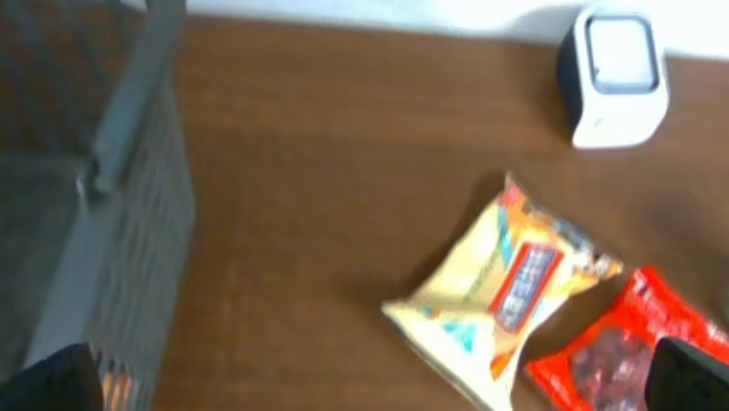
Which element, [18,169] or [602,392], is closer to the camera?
[602,392]

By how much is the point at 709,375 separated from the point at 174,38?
25.6 cm

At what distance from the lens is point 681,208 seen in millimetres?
563

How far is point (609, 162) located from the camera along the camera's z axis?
1.908 feet

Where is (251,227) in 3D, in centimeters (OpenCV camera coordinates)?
(-10.5, 2.0, 52.7)

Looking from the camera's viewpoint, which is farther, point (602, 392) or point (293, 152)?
point (293, 152)

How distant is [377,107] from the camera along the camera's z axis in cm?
59.4

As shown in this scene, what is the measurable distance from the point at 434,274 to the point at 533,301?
0.092 m

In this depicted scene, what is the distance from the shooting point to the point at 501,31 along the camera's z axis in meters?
0.645

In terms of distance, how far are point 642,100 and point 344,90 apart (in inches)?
11.92

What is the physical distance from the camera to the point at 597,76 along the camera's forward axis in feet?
1.777

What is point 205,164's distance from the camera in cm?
55.3

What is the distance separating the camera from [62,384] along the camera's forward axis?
87 mm

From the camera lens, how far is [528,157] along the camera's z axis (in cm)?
57.9

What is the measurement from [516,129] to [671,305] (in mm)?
227

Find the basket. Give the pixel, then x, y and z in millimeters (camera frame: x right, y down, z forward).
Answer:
(121, 88), at (-108, -52, 248)

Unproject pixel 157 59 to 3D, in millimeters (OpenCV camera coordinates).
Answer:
(-96, -68, 257)

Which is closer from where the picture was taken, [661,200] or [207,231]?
[207,231]
